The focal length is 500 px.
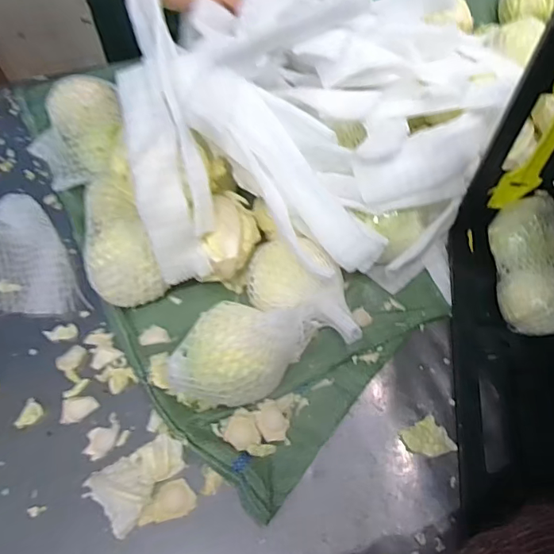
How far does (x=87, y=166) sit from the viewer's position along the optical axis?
0.750m

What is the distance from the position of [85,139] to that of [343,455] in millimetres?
566

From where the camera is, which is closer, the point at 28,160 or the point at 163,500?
the point at 163,500

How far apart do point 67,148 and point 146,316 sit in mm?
290

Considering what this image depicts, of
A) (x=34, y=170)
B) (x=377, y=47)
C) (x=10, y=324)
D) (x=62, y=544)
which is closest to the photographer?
(x=62, y=544)

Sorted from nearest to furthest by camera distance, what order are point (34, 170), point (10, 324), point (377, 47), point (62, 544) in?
1. point (62, 544)
2. point (377, 47)
3. point (10, 324)
4. point (34, 170)

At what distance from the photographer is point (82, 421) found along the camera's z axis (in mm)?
605

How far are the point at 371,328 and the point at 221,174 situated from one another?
28.4cm

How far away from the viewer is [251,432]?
22.91 inches

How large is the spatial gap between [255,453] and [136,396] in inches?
6.36

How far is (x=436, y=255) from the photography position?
0.700 m

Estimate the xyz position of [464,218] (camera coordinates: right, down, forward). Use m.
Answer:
(0.282, -0.086, 0.715)

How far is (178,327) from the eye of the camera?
669 mm

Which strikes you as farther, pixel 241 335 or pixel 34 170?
pixel 34 170

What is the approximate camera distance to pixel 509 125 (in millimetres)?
549

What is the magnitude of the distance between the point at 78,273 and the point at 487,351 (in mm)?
566

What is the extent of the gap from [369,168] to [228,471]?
388 mm

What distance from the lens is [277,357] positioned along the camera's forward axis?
1.840 feet

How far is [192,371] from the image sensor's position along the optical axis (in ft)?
1.858

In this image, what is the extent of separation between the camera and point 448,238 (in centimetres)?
70.7

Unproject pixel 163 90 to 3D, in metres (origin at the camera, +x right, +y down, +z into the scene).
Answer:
(-0.119, -0.200, 0.554)

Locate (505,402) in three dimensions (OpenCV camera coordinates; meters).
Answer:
(0.297, 0.162, 0.608)
